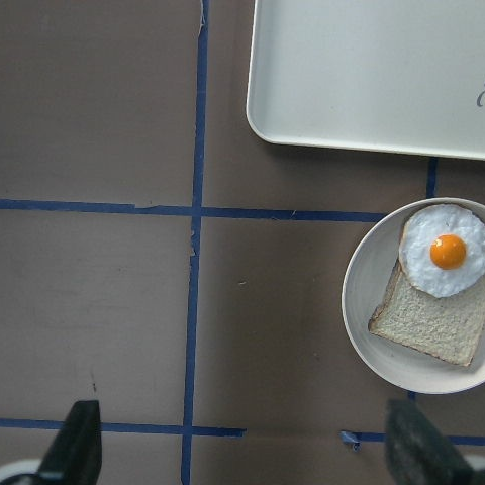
Pulling the plate at (409, 369) toward the side edge of the photo it's farthest from: left or right?
[A] left
[B] right
=> A
To put the tray at (407, 76) at the image centre by turning the camera, should the camera turn left or right?
[A] right
[B] left
=> A
